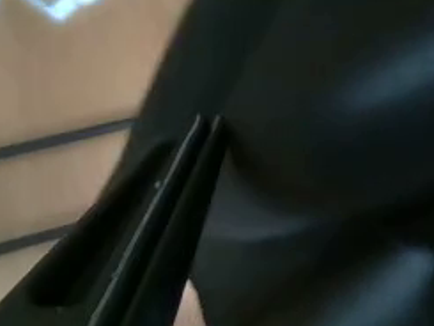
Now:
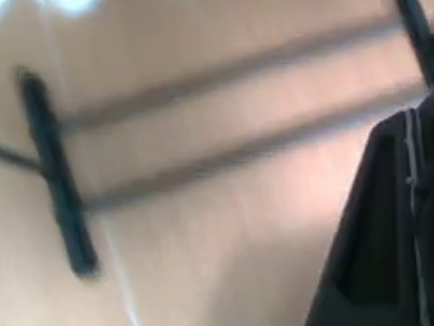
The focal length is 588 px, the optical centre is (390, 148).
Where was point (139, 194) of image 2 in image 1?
[13, 248]
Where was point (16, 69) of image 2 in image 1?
out of view
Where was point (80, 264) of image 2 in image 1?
out of view
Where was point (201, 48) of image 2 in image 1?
[98, 93]
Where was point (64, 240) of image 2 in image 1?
out of view
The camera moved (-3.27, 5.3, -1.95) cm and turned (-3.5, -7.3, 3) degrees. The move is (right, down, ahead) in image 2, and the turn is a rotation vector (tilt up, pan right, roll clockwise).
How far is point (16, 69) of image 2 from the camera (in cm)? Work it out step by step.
Match in image 1: out of view, so can't triangulate
Estimated depth ≈ 111.7 cm
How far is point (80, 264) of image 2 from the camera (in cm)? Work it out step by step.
Match in image 1: out of view, so can't triangulate
Estimated depth ≈ 104.0 cm
